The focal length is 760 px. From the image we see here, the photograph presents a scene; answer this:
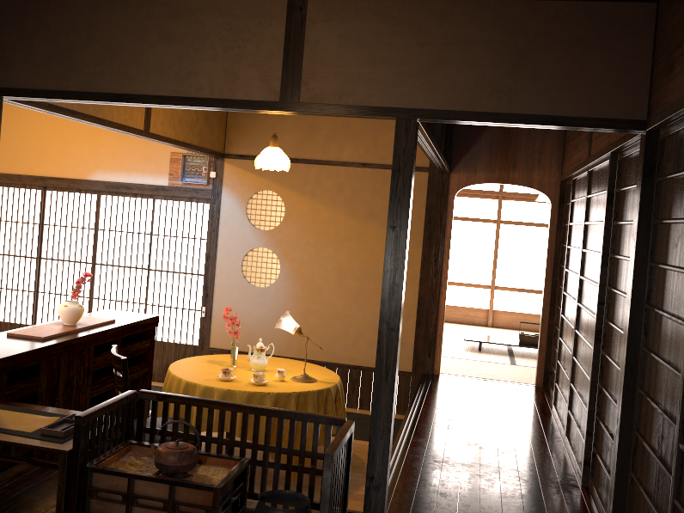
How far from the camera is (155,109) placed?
6.22m

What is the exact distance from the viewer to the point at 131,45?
3975mm

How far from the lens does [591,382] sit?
4.62 meters

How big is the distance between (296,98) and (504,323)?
848 cm

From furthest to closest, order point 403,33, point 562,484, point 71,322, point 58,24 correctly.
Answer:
point 71,322 > point 562,484 > point 58,24 > point 403,33

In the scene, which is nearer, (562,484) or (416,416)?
(562,484)

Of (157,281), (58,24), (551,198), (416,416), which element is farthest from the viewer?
(157,281)

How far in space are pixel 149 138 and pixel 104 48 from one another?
7.25 feet

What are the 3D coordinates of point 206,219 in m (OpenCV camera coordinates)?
(-1.77, -0.48, 9.88)

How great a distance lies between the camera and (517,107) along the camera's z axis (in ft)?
11.9

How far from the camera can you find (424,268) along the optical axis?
25.0 ft

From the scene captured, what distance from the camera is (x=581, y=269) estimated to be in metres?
5.49

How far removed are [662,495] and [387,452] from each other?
128cm

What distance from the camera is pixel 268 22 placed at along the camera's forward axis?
384 centimetres

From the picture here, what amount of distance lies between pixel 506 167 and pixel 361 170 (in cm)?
143

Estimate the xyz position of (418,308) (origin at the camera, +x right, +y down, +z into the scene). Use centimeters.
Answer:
(76, 51, 764)

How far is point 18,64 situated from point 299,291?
4.24 meters

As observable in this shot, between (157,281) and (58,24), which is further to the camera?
(157,281)

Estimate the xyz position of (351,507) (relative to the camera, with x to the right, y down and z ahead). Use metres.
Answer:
(0.06, 1.68, 5.16)

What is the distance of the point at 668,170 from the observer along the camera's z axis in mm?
3357

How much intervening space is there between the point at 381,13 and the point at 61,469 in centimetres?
263

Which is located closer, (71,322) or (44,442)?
(44,442)

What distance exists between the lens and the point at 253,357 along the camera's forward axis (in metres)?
5.87
